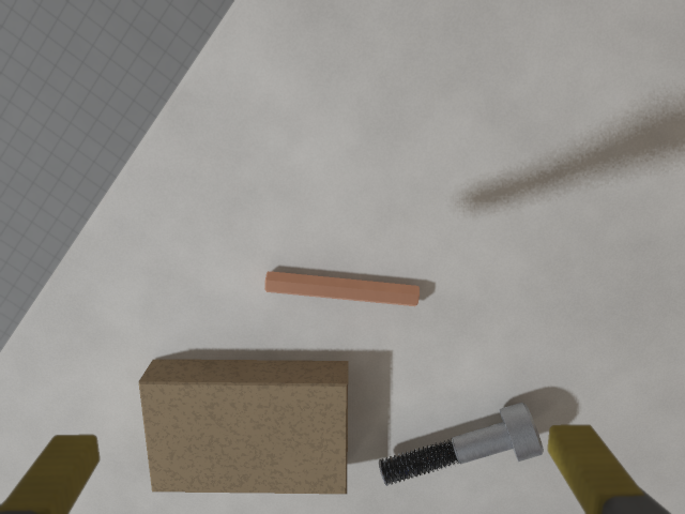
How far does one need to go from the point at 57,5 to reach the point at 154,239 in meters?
0.846

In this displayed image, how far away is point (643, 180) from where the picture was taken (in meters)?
0.232

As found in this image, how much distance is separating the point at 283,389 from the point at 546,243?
0.400 feet

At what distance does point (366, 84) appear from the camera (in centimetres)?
22.2

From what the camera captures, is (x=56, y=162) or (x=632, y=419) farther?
(x=56, y=162)

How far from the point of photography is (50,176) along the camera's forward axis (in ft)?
3.266

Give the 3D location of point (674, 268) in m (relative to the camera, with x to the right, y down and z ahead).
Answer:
(0.136, 0.005, 0.244)

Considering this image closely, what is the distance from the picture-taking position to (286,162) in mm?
231

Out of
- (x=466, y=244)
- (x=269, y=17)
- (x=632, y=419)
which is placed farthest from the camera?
(x=632, y=419)

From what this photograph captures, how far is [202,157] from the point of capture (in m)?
0.231

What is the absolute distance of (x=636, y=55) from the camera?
0.712 feet

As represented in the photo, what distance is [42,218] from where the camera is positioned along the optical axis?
1.020 meters

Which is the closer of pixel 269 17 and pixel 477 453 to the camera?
pixel 269 17

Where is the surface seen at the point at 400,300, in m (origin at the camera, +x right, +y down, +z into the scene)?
(0.024, 0.018, 0.241)

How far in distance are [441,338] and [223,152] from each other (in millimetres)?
119

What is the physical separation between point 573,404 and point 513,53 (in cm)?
15.3

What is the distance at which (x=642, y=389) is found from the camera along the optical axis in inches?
10.32
